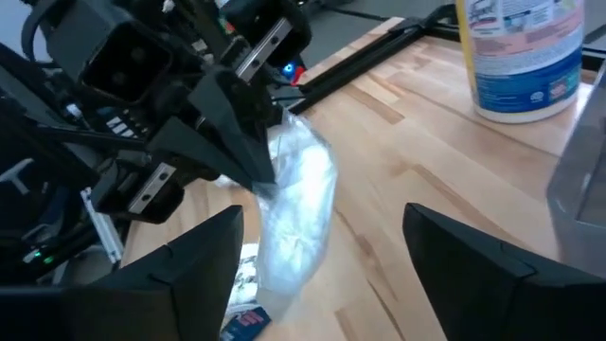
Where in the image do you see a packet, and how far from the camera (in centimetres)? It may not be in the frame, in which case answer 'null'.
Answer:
(298, 205), 14.7 cm
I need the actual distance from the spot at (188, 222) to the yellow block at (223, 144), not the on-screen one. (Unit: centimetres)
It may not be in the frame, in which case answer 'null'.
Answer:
null
